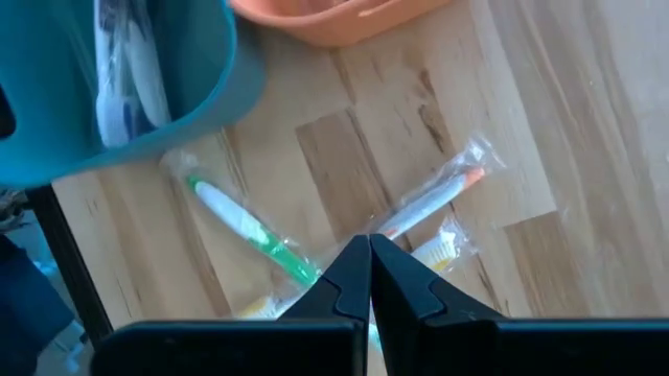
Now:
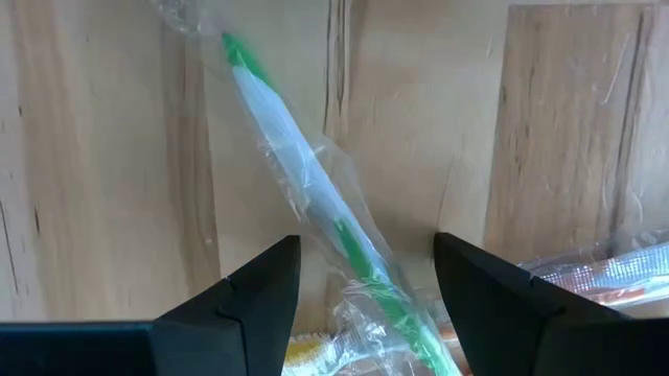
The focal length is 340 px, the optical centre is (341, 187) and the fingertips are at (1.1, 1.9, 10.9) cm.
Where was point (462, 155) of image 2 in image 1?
[304, 197]
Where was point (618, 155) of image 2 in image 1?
[371, 169]
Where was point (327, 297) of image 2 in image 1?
[272, 278]
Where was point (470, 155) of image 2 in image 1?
[307, 196]
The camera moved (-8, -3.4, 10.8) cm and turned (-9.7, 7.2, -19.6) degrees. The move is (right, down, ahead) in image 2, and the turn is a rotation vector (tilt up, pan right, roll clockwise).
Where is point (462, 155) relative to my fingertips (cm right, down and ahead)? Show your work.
Match in image 1: (304, 197)
Lens distortion: small
Without the rotation = (304, 197) rotated by (9.7, -7.2, 19.6) degrees = (269, 119)
Parallax in x = 269 - 462 = -193 px
Pixels from centre = 269 - 341 = -72 px
Depth = (focal length * move right - pixels from centre * move ahead) / parallax = (340 * (-8) - (-72) * 10.8) / (-193) = (-2720 - (-777.6)) / (-193) = -1942.4 / (-193) = 10.1 cm
Right of the camera = (x - centre x) * depth / focal length = (462 - 341) * 10.1 / 340 = 3.6 cm
Down from the camera = (y - centre y) * depth / focal length = (155 - 187) * 10.1 / 340 = -1.0 cm
From the fingertips = (right, down, depth) - fingertips = (3.6, -1.0, 10.1) - (1.1, 1.9, 10.9) = (2.5, -2.9, -0.8) cm
Is that point where the fingertips would close? no
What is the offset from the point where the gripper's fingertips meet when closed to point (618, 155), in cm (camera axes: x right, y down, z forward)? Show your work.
Match in image 1: (371, 169)
Lens distortion: small
Without the rotation = (371, 169) rotated by (9.7, -7.2, 19.6) degrees = (343, 116)
Parallax in x = 343 - 618 = -275 px
Pixels from centre = 343 - 341 = 2 px
Depth = (focal length * move right - pixels from centre * move ahead) / parallax = (340 * (-8) - 2 * 10.8) / (-275) = (-2720 - 21.6) / (-275) = -2741.6 / (-275) = 10.0 cm
Right of the camera = (x - centre x) * depth / focal length = (618 - 341) * 10.0 / 340 = 8.1 cm
Down from the camera = (y - centre y) * depth / focal length = (155 - 187) * 10.0 / 340 = -0.9 cm
From the fingertips = (right, down, depth) - fingertips = (8.1, -0.9, 10.0) - (1.1, 1.9, 10.9) = (7.0, -2.8, -0.9) cm
Is that point where the fingertips would close? no
